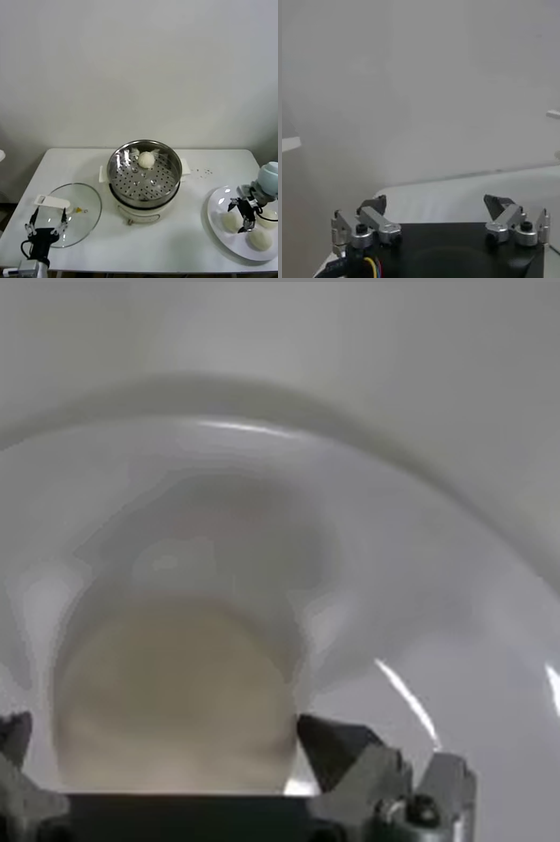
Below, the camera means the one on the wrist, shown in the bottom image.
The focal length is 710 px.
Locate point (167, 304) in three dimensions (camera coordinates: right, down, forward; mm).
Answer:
(-43, -97, 265)

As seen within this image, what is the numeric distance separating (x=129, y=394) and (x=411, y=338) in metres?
0.109

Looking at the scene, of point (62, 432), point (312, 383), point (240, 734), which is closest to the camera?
point (62, 432)

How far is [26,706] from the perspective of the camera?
9.15 inches

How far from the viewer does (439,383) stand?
28.5 cm

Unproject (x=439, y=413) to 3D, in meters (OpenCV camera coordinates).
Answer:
(0.057, -0.056, 0.284)

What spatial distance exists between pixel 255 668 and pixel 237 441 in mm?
77

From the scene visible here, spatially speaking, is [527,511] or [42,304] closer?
[42,304]

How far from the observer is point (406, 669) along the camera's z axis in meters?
0.261

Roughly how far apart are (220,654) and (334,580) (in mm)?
47

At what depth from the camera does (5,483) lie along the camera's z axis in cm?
22.4

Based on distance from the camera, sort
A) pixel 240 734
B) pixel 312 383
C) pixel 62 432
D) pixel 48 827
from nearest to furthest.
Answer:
pixel 48 827, pixel 62 432, pixel 240 734, pixel 312 383

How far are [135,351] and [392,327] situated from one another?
98 millimetres

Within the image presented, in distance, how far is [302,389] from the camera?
0.897 feet

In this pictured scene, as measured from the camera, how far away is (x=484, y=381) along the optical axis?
0.288 metres

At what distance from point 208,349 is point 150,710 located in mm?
135

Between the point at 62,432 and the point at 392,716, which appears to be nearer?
the point at 62,432

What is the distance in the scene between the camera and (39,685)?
0.767 ft

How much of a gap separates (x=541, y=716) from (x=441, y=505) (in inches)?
3.20

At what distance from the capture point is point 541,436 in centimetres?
29.1

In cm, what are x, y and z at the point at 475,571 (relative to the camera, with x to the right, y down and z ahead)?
(6.4, 0.3, 25.6)

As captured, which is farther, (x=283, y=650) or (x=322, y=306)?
(x=322, y=306)

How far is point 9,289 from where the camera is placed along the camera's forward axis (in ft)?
0.830
